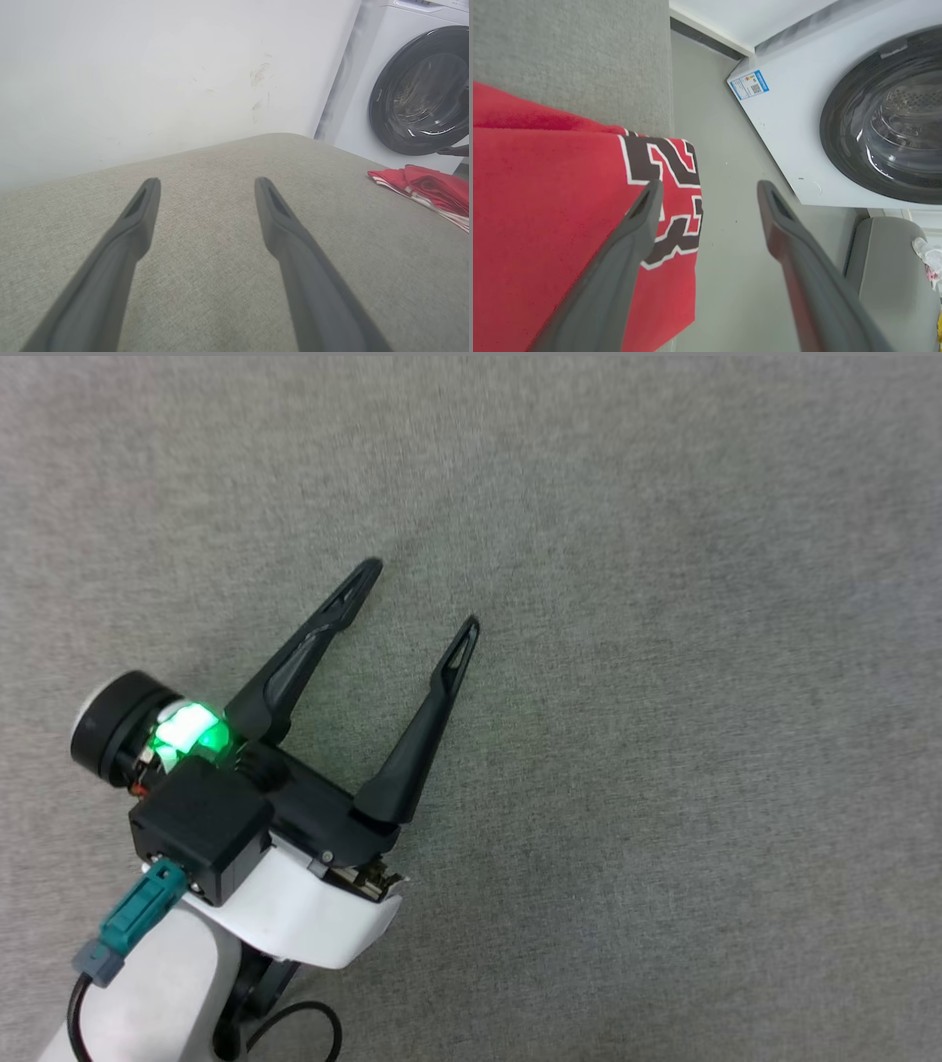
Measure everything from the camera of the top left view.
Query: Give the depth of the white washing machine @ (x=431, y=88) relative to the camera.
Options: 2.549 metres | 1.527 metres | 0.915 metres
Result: 0.915 metres
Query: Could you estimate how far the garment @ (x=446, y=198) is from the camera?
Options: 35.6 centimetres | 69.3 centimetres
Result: 35.6 centimetres
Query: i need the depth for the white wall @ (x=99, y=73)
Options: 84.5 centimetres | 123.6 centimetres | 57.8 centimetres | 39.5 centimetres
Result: 39.5 centimetres
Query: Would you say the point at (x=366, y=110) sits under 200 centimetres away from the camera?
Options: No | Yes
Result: Yes
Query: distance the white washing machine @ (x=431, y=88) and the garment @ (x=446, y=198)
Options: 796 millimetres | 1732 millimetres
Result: 796 millimetres
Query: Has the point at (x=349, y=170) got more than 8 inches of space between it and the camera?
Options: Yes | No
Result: Yes
